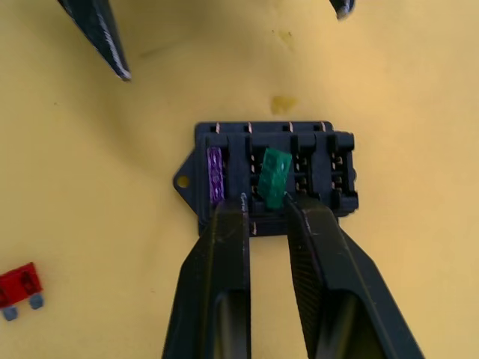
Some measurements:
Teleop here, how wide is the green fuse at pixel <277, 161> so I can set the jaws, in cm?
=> I'd put it at 1.0 cm.
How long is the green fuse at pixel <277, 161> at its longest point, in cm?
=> About 2.2 cm, I think.
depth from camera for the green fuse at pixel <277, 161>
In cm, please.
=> Depth: 10.8 cm.
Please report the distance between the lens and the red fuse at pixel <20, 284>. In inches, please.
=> Maybe 4.5 in.
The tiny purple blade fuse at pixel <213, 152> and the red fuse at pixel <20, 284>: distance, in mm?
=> Estimated: 92 mm.
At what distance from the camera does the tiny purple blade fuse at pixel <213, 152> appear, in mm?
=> Roughly 116 mm from the viewpoint.
